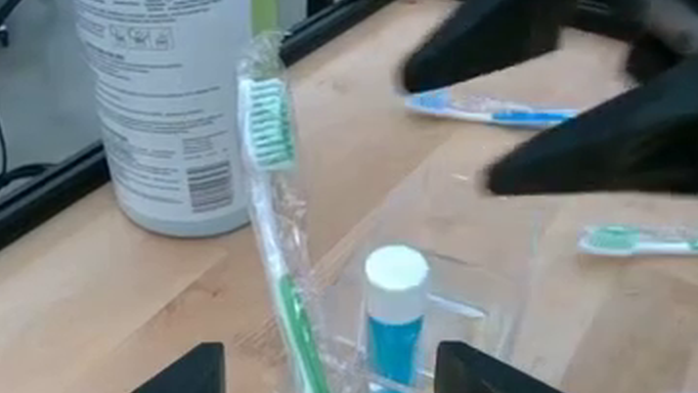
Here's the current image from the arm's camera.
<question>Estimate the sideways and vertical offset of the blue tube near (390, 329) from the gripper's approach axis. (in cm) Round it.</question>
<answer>3 centimetres to the right / 5 centimetres down</answer>
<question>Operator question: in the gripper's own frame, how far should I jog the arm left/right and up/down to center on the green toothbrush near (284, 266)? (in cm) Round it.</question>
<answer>1 centimetre to the left, 2 centimetres down</answer>
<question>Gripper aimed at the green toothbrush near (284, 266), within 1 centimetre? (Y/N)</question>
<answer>N</answer>
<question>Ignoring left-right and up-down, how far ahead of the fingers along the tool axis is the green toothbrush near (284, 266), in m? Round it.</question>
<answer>Approx. 0.10 metres</answer>
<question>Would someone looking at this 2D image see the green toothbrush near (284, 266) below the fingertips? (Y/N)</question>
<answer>N</answer>
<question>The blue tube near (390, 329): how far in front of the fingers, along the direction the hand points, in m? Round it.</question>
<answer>Approx. 0.12 metres</answer>
